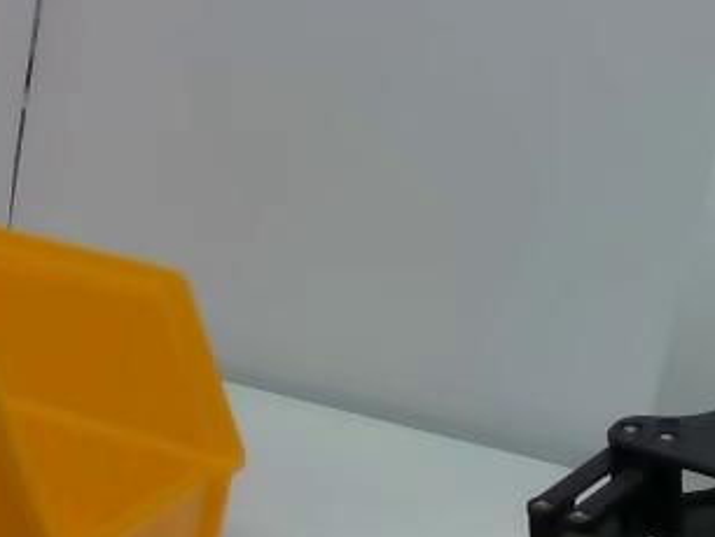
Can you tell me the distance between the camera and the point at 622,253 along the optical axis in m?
0.786

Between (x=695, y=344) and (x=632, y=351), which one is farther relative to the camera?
(x=695, y=344)

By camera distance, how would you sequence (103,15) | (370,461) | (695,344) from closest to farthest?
1. (370,461)
2. (103,15)
3. (695,344)

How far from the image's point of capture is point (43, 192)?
0.847m

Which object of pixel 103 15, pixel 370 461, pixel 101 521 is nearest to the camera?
pixel 101 521

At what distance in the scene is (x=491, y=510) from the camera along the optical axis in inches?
26.96

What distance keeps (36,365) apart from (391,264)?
341 mm

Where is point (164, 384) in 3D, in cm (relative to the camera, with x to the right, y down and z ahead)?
(-6.6, 4.0, 48.6)

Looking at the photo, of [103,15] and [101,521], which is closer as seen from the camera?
[101,521]

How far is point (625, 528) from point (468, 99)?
460 mm

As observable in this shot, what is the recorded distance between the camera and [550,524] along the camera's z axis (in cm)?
35.6

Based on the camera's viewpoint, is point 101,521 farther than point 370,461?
No

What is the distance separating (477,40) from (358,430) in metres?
0.224

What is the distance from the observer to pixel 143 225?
0.836 m

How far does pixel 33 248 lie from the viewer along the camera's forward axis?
1.621ft

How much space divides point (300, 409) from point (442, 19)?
0.230 metres

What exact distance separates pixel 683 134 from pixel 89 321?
1.313ft

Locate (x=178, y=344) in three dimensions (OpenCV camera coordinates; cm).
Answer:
(-6.1, 2.6, 48.4)

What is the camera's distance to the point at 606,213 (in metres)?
0.786

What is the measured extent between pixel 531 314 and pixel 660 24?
16.9 centimetres

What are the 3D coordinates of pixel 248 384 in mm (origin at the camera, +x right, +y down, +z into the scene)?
(-64, 68, 831)

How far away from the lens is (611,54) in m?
0.778

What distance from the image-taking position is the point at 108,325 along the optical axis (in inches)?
19.24
